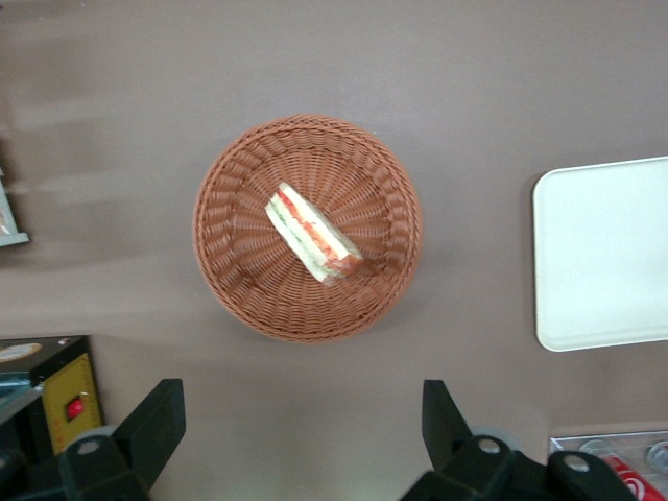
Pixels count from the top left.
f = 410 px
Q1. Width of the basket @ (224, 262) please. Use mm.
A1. 291 mm.

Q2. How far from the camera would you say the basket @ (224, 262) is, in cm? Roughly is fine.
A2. 55 cm.

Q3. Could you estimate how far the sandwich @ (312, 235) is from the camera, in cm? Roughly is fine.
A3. 47 cm.

